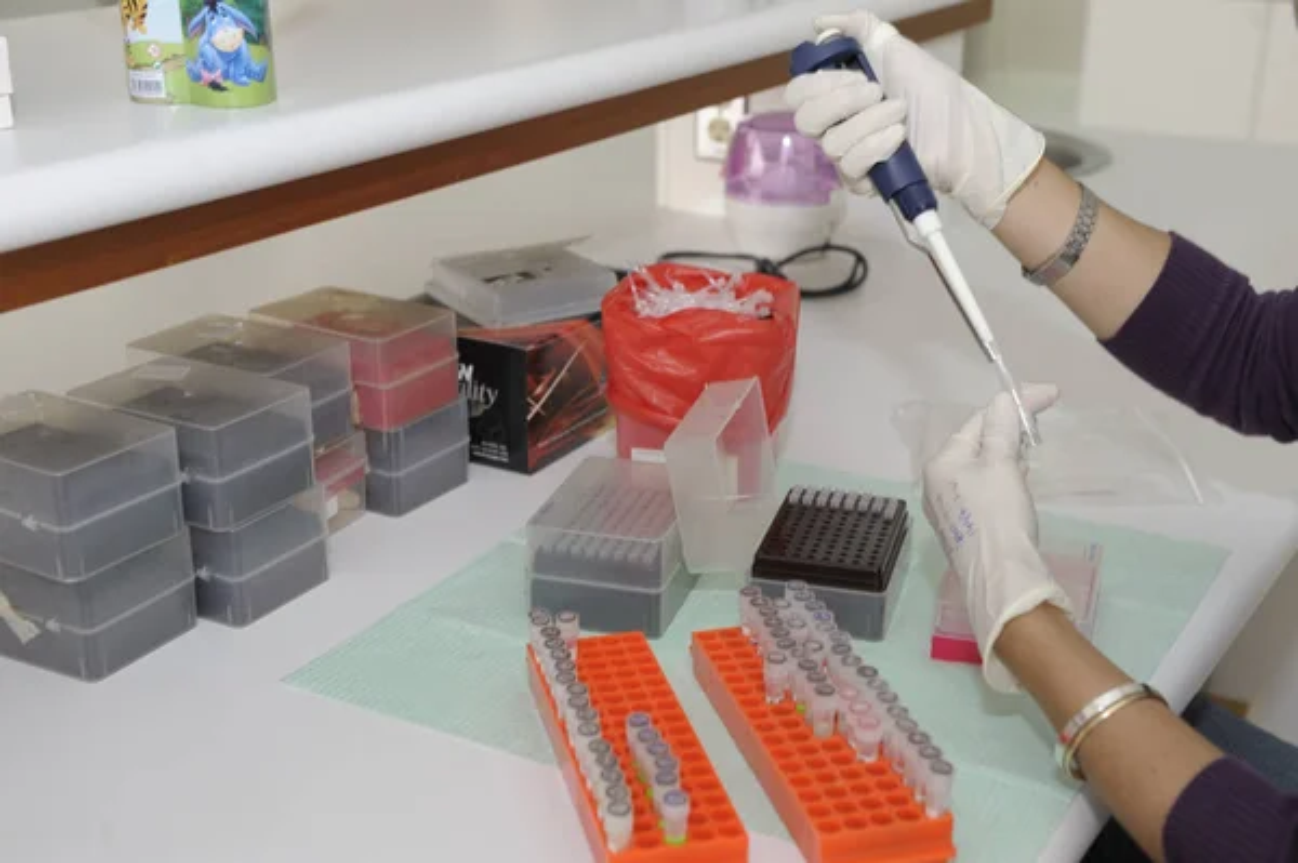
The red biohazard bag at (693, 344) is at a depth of one hundred fifty-one centimetres.
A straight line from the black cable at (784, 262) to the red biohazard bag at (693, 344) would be fifty-one centimetres long.
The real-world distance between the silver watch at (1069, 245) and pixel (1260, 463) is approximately twenty-three centimetres.
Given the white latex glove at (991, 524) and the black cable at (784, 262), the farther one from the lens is the black cable.
